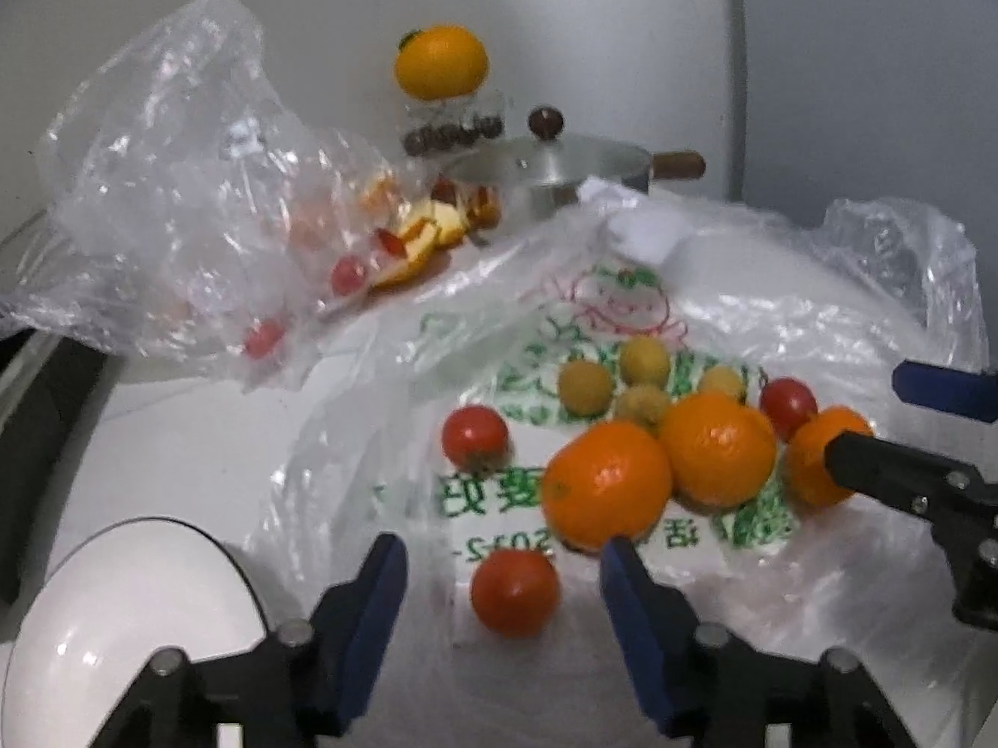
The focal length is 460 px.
1. Would you say the soft tomato at pixel (515, 593) is wider than 1.4cm?
Yes
